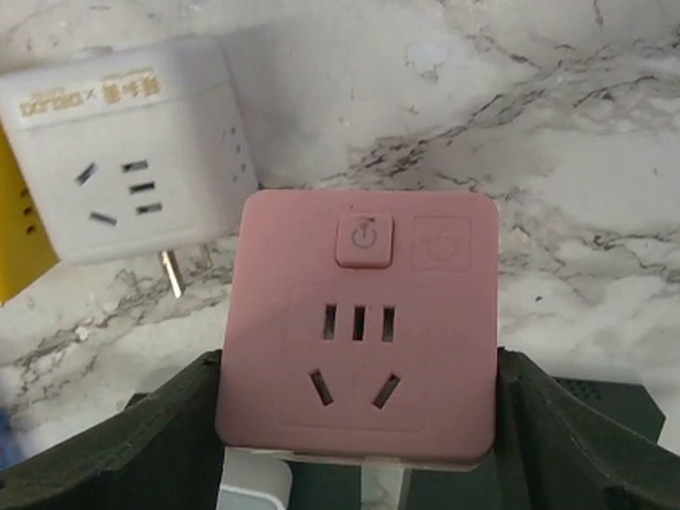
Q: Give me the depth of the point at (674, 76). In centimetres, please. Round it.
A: Its depth is about 22cm.
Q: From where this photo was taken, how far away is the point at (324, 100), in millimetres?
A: 232mm or so.
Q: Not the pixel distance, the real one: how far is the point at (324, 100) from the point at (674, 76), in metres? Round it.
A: Straight line: 0.13m.
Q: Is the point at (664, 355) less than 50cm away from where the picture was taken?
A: yes
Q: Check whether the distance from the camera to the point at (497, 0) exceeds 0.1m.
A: yes
